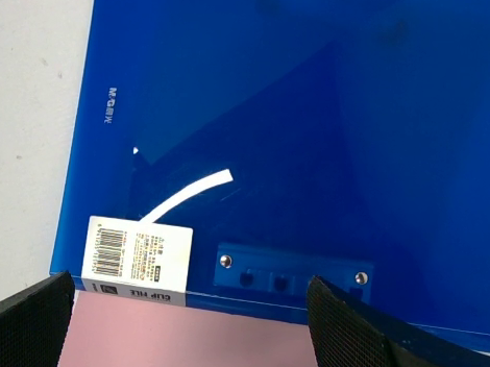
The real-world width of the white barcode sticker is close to 0.069 metres.
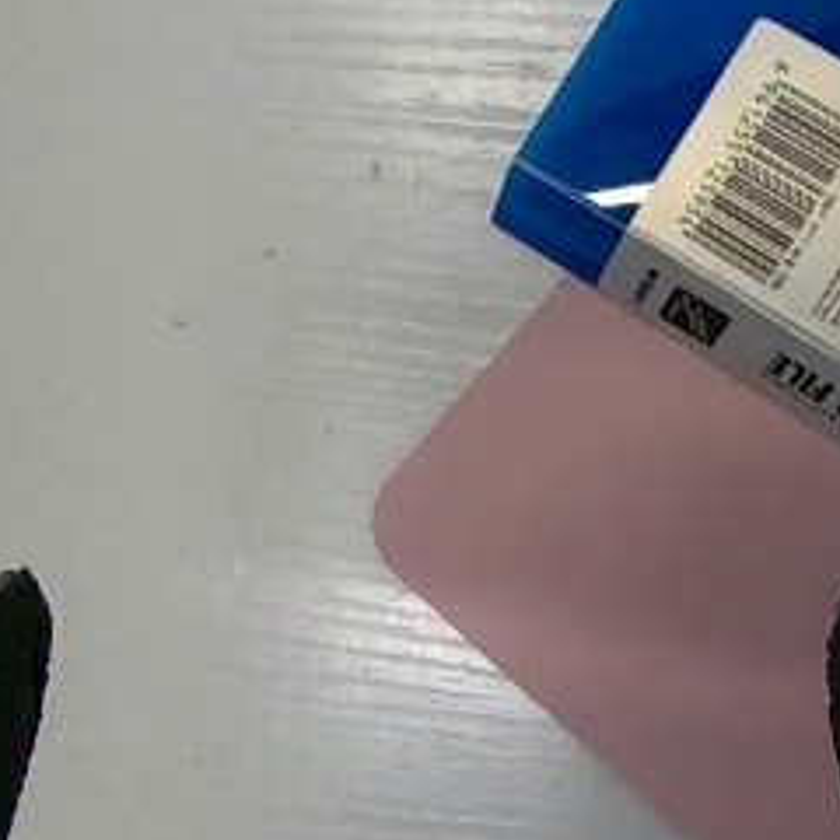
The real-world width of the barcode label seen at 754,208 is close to 0.017 metres.
